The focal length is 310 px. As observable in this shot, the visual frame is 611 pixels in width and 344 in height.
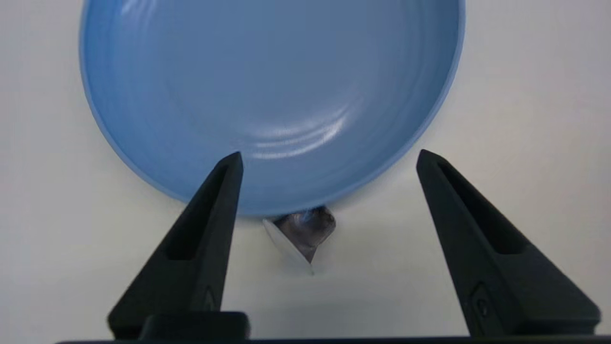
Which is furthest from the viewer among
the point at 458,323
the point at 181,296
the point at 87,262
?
the point at 87,262

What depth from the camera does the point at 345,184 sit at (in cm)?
14.4

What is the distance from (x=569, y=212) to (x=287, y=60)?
0.171 meters

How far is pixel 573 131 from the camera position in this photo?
0.529 ft

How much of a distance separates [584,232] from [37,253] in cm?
30.7

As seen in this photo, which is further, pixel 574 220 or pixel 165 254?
pixel 574 220

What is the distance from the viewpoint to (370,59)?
17.3cm

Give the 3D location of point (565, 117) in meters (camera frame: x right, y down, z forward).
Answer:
(0.136, -0.031, 0.163)

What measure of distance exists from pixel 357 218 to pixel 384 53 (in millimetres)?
92

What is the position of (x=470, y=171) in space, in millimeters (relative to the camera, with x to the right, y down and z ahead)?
(86, -3, 164)

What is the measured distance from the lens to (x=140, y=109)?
0.582ft

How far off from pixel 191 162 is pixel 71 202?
8.6 centimetres

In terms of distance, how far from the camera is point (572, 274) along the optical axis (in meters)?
0.152

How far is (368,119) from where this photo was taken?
16.6cm

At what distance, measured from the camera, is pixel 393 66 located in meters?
0.169

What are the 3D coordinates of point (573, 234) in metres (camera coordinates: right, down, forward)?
(0.133, 0.030, 0.155)

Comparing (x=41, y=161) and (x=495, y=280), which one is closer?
(x=495, y=280)

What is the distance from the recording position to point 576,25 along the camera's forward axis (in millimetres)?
168

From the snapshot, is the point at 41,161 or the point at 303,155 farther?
the point at 41,161

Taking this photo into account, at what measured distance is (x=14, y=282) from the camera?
0.606ft

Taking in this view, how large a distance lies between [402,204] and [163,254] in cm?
12.5

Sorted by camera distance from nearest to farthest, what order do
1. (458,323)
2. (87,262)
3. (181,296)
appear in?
(181,296), (458,323), (87,262)

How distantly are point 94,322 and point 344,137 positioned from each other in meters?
0.178
